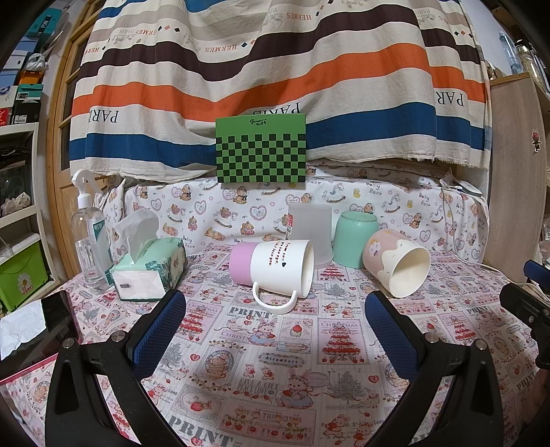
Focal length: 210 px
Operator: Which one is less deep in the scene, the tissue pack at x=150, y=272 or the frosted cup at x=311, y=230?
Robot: The tissue pack
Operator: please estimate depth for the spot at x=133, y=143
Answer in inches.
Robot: Around 15.7 inches
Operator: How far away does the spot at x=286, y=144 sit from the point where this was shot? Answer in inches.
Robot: Around 14.5 inches
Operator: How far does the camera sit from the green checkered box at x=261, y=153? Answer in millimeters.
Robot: Around 380 millimeters
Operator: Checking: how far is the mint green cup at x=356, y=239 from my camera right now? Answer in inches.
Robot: Around 13.9 inches
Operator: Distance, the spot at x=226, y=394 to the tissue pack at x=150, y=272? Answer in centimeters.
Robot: Around 19.3 centimeters
